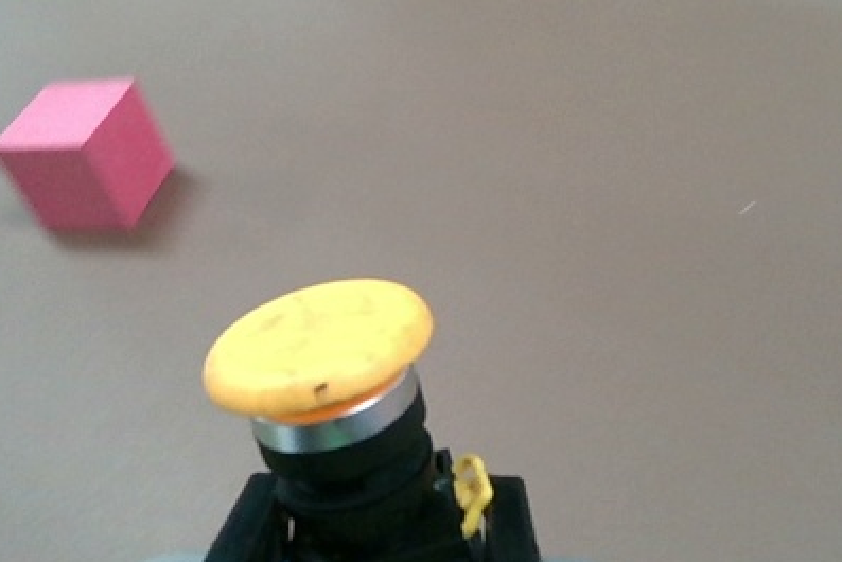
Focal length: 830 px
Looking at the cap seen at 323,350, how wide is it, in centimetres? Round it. 4 cm.
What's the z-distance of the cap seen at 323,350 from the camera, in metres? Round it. 0.13 m.
